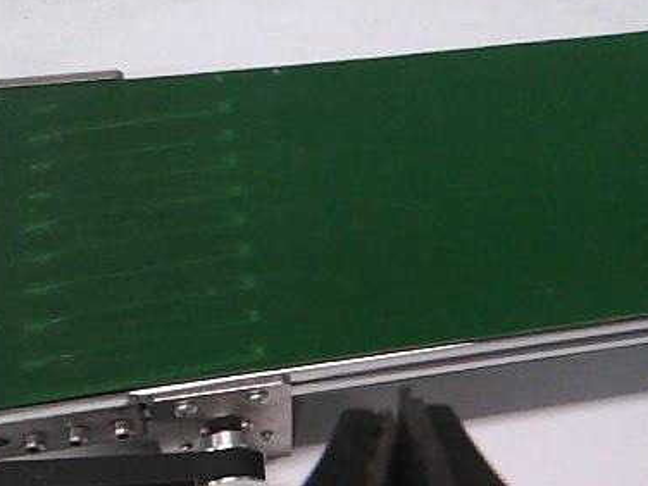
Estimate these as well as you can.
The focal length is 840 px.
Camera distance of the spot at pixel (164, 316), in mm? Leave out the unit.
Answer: 309
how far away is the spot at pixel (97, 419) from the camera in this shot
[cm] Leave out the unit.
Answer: 29.2
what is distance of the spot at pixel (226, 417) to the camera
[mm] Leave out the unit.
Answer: 310
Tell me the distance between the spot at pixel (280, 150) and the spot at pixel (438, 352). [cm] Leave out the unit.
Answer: 11.0
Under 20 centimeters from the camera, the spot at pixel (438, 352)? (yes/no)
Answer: No.
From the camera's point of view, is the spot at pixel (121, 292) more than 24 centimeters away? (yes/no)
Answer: Yes.
